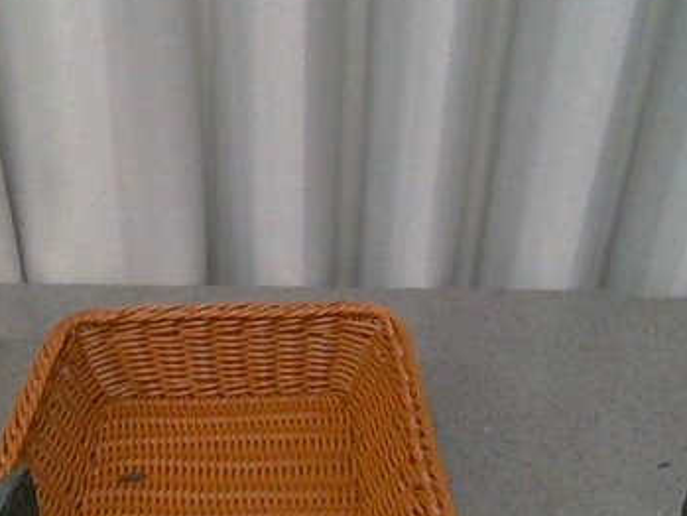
**I need to know which of the spot at 0,8 and the spot at 91,379 is farther from the camera.**
the spot at 0,8

**Camera-to-spot at 518,247 range?**
around 29 inches

**In this picture, how far from the camera is the spot at 508,203?**
around 29 inches

**depth of the spot at 676,402**
around 23 inches

**Depth to the spot at 2,325, please.**
around 25 inches

**Give me the direct distance from the spot at 518,247 to the spot at 0,8.**
around 19 inches

**From the spot at 91,379, how far is the spot at 560,396?**
around 13 inches

**Are the camera and the spot at 560,396 separated by more than 14 inches?**
yes

